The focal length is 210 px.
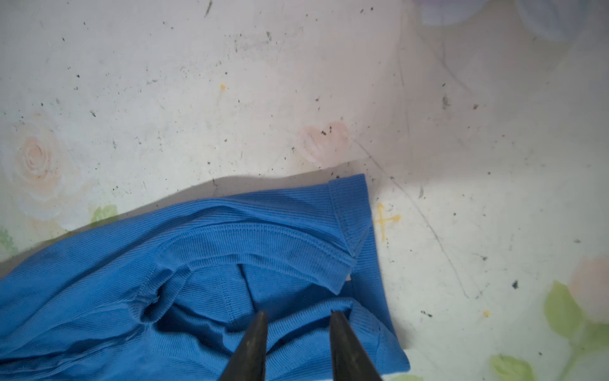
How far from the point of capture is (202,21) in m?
0.155

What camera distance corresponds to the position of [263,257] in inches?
6.49

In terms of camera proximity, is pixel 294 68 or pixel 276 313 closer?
pixel 294 68

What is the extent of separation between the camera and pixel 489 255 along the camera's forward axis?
0.145 m

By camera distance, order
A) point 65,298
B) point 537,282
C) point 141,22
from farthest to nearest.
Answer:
point 65,298, point 141,22, point 537,282

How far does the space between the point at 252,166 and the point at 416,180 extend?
119mm

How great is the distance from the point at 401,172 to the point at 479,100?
0.059m

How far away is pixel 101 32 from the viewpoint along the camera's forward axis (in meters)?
0.173

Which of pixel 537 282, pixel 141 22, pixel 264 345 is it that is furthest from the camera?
pixel 141 22

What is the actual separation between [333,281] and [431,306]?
7.9cm

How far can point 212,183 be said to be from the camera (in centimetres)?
17.6

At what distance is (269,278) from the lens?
0.588 feet

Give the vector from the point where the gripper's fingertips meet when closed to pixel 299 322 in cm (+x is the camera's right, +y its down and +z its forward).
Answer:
(0.1, 3.5, 6.6)

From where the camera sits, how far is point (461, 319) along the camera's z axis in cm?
15.6

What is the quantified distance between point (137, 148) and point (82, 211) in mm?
94

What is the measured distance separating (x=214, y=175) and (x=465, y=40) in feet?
0.617

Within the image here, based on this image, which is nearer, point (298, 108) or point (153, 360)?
point (298, 108)

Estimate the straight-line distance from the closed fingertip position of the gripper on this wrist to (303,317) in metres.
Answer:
0.071

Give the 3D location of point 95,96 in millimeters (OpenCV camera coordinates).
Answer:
(-176, -85, 184)

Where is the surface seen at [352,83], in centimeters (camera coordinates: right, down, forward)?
(3.5, -7.3, 14.3)

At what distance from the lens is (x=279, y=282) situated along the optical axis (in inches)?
7.01

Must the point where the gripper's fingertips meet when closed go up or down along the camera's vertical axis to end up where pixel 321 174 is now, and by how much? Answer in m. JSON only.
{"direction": "up", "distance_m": 0.068}

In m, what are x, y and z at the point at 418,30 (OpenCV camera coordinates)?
(0.073, -0.097, 0.131)

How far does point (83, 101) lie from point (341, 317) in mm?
262

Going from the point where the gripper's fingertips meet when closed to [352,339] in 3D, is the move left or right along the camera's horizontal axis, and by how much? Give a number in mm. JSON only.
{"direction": "right", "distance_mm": 19}

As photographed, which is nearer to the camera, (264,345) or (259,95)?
(264,345)

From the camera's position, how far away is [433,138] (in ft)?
0.456
